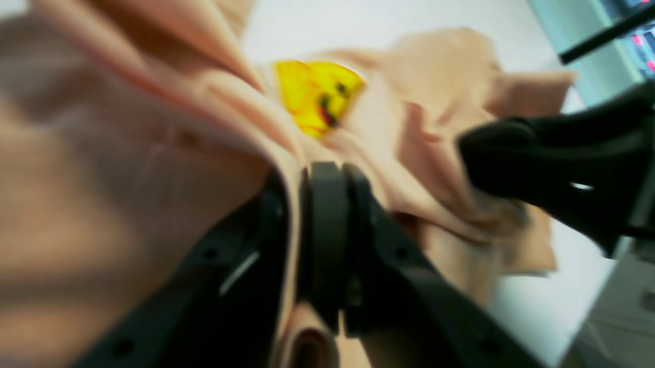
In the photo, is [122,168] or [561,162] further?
[561,162]

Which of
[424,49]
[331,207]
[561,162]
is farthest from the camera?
[424,49]

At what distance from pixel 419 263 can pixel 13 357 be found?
0.113m

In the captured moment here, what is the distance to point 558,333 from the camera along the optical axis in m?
0.293

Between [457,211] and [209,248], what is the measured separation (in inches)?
6.76

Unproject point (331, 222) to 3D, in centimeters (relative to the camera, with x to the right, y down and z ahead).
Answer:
(0.1, 0.9, 9.6)

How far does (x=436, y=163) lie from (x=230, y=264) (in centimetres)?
16.6

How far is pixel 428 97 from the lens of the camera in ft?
0.845

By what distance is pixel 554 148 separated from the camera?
194 millimetres

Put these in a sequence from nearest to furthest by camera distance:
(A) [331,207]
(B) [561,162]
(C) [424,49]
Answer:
1. (A) [331,207]
2. (B) [561,162]
3. (C) [424,49]

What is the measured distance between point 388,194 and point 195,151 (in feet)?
0.335

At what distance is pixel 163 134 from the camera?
133 millimetres

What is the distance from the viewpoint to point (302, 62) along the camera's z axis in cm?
21.1

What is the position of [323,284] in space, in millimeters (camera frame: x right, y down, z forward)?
(-1, 24, 96)

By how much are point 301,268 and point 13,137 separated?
0.102 metres

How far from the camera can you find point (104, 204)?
4.96 inches

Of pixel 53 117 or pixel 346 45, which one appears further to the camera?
pixel 346 45

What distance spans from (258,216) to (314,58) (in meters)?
0.145

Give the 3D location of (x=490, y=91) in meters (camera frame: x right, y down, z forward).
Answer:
(0.105, -0.060, 0.273)

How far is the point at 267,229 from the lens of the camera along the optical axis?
90mm

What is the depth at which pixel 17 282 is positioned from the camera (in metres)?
0.112

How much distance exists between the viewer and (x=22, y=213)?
0.119 metres

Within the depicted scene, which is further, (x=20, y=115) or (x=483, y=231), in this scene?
(x=483, y=231)
